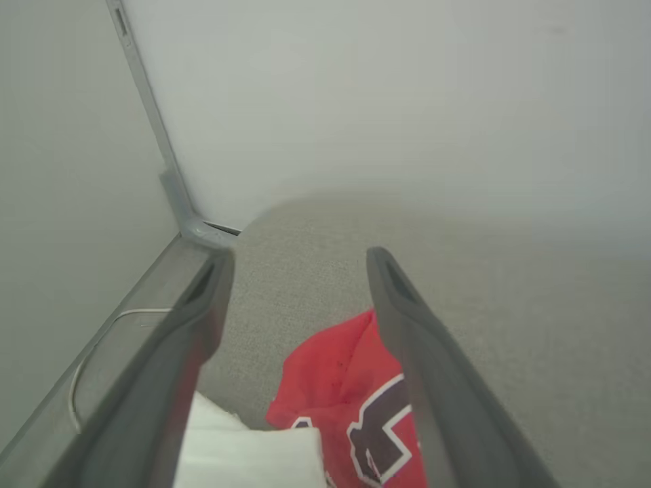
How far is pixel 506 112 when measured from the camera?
418 mm

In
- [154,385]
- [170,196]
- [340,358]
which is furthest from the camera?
[170,196]

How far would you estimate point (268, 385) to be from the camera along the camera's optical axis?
255 mm

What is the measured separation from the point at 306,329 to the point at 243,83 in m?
0.433

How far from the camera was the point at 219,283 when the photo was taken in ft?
0.288

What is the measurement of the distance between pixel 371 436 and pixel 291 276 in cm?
19.7

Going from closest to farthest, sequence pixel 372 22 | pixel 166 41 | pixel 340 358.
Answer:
pixel 340 358, pixel 372 22, pixel 166 41

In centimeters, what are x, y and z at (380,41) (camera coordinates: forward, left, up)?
(41.8, -6.9, 26.1)

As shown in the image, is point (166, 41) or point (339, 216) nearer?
point (339, 216)

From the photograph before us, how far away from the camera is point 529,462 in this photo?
51 millimetres

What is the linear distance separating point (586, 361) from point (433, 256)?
151 millimetres

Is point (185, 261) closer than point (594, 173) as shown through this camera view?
No

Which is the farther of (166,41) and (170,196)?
(170,196)

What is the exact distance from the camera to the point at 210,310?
8.1cm

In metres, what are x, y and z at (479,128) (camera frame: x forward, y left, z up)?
(0.444, -0.204, 0.155)

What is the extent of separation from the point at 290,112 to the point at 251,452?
485 mm

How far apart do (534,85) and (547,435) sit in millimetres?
369

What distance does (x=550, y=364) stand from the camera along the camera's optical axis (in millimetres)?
257

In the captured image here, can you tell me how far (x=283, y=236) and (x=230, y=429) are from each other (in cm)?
23.3

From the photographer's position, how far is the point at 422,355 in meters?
0.069

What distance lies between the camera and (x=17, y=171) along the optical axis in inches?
15.94

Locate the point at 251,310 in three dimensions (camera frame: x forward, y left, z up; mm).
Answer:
(313, 71, -62)

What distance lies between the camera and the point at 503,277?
12.92 inches
